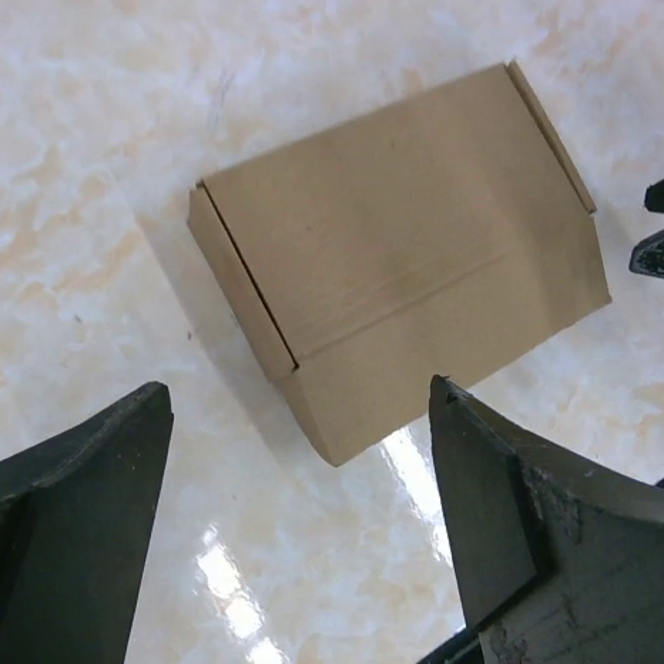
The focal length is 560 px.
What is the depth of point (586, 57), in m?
0.37
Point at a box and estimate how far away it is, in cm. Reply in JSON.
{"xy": [408, 244], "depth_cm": 25.5}
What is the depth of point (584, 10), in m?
0.37
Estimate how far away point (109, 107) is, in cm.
29.0
